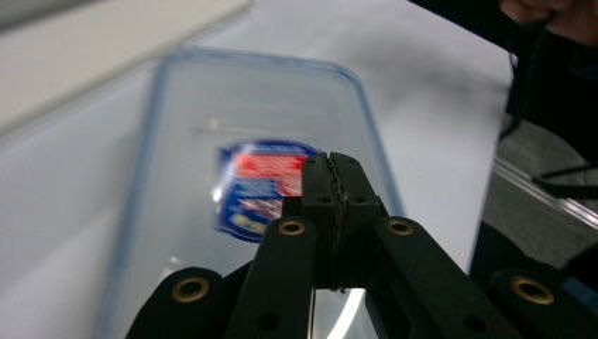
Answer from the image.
Along the optical axis, the spot at [563, 191] is offset behind the spot at [157, 92] by 48 inches.
From the viewpoint of this photo, the spot at [50, 301] is 6 inches away.
From the lens, the spot at [332, 174] is about 4 inches away.
The spot at [168, 143] appears at a camera distance of 9 inches.
The direct distance between the spot at [409, 198] and the spot at [168, 143] works out to 7 inches.
